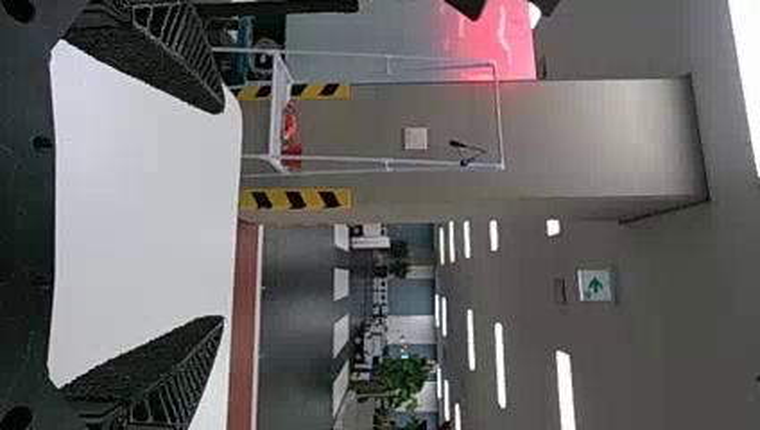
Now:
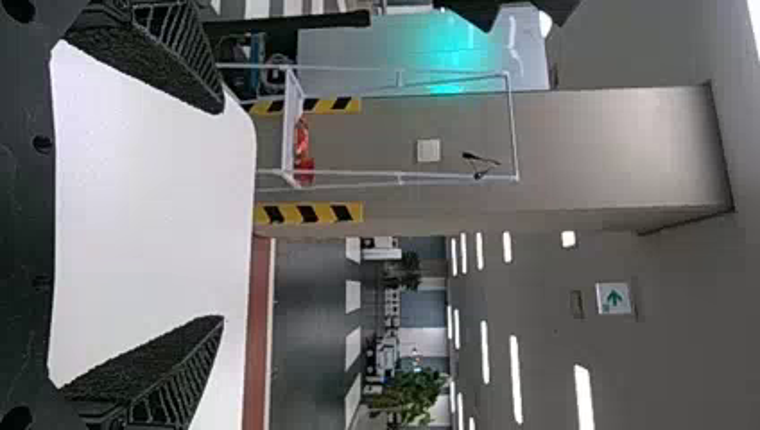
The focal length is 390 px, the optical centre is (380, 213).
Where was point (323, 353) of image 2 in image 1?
[311, 340]
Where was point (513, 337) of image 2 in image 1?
[498, 325]
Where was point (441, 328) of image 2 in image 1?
[429, 316]
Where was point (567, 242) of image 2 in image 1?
[552, 231]
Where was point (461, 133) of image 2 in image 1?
[449, 121]
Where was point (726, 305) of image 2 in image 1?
[700, 291]
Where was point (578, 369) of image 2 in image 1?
[559, 355]
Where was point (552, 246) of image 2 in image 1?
[538, 235]
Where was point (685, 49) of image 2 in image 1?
[669, 41]
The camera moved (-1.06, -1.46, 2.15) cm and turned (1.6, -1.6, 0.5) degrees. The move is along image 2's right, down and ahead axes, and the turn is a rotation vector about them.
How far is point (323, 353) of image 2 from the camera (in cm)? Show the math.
In image 1: (311, 340)
Lens distortion: small
Corrected for the turn = (311, 340) rotated by (-1.6, 1.6, -0.5) degrees = (323, 352)
Shift in y = 352 - 353 = -1 px, too small to triangulate
Depth: about 484.1 cm
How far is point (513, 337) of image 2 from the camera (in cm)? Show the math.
In image 1: (498, 325)
Lens distortion: small
Corrected for the turn = (498, 325) rotated by (-1.6, 1.6, -0.5) degrees = (512, 337)
Shift in x = 512 - 513 = -1 px, too small to triangulate
Depth: about 613.2 cm
